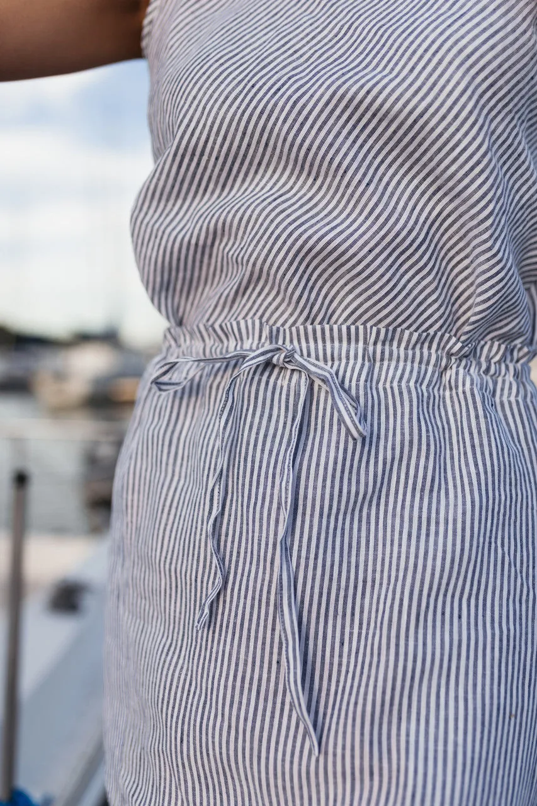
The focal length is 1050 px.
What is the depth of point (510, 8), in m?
0.768
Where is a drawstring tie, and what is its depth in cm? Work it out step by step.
Pixel: (287, 480)
Endpoints: (264, 347), (316, 754)
Apparent size = √((316 - 264)² + (754 - 347)²) = 410 px
Physical size ≈ 29.0 cm
Distance from the camera = focal length × physical size / apparent size = 1050 × 29.0 / 410 = 74.3 cm
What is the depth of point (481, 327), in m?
0.798
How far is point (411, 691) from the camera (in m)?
0.706
